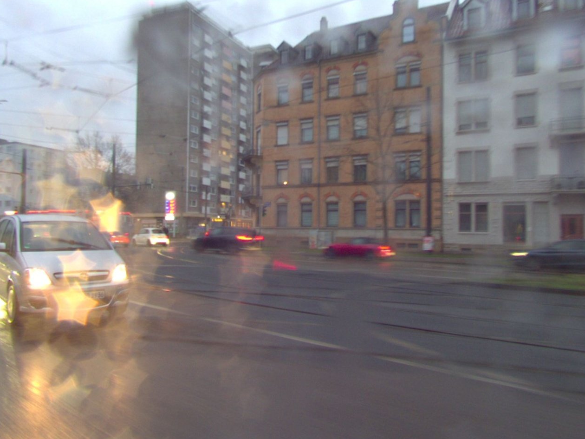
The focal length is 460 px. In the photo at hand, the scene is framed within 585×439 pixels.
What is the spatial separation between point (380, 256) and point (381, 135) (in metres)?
14.5

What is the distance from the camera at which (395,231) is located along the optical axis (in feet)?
116

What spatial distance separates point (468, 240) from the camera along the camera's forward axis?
33.1 m

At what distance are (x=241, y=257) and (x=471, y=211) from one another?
71.9 ft

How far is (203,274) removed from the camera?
14.8 metres

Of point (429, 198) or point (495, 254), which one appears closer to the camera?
point (495, 254)

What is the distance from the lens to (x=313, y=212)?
38574 millimetres

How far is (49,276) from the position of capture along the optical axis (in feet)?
23.3

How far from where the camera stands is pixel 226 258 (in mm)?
24614

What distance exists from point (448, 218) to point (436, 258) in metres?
7.07

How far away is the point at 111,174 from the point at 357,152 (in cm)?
3414

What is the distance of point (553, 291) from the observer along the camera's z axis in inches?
452

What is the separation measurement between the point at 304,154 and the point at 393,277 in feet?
81.6

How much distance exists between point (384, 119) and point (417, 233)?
29.0 ft

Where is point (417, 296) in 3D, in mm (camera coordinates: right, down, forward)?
(2837, 1708, 10711)

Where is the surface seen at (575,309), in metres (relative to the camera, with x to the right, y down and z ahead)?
(5.57, 1.72, 9.41)

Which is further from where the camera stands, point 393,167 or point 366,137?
point 393,167

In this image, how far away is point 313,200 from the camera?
1518 inches

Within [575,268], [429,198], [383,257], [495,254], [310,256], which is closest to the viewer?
[575,268]

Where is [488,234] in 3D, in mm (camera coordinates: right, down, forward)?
(13446, 1029, 32494)

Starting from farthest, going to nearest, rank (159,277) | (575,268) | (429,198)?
1. (429,198)
2. (575,268)
3. (159,277)

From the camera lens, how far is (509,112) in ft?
105

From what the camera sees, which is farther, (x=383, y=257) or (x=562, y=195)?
(x=562, y=195)
